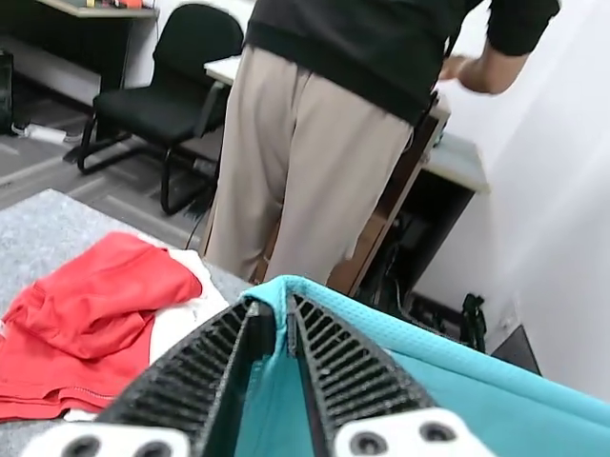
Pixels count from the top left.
camera-to-point at (x=169, y=69) distance: 7 feet
the point at (x=435, y=55) distance from lens: 2 feet
